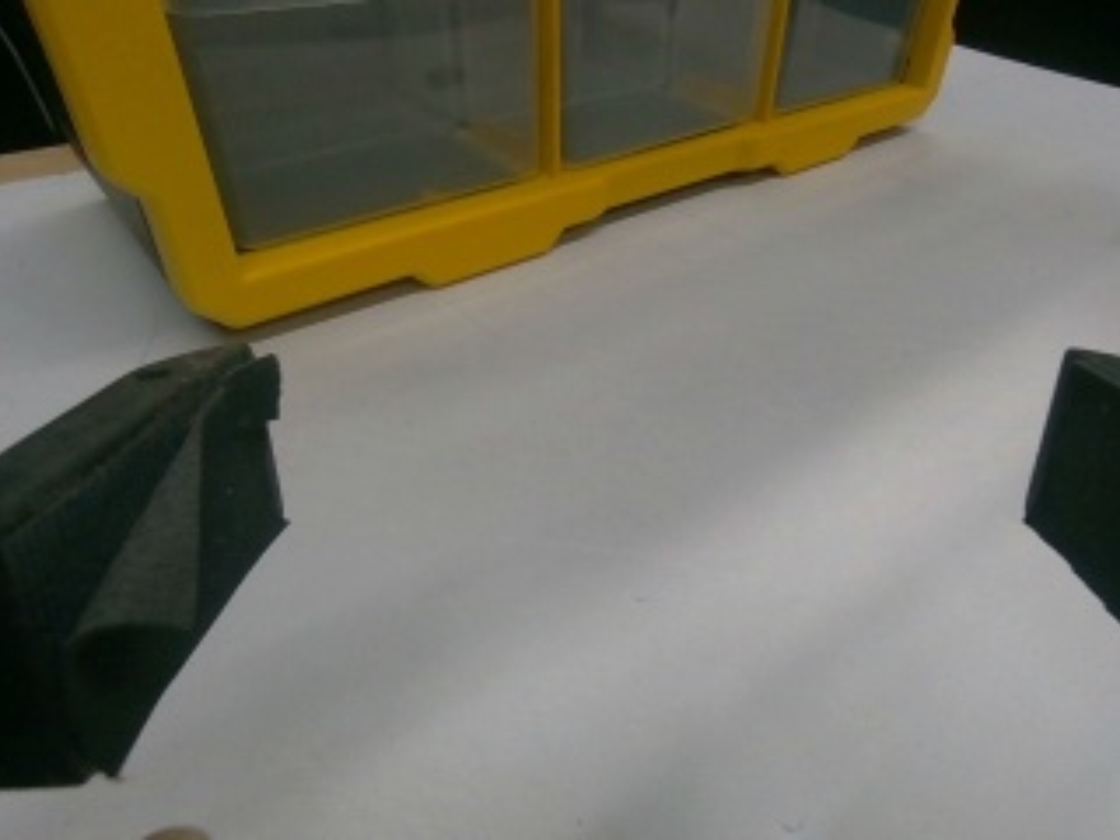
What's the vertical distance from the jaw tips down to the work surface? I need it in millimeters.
76 mm.
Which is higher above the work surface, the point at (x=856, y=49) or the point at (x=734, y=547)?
The point at (x=856, y=49).
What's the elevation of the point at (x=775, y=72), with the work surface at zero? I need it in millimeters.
49 mm.
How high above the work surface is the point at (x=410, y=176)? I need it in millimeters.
39 mm.
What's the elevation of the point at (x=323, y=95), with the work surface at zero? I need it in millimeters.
70 mm.
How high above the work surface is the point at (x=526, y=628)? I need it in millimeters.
0 mm.
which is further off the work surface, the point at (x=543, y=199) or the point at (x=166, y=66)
The point at (x=166, y=66).
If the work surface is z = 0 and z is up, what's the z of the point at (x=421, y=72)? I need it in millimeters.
72 mm.
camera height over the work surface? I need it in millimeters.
141 mm.
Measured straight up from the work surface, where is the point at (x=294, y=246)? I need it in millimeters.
27 mm.
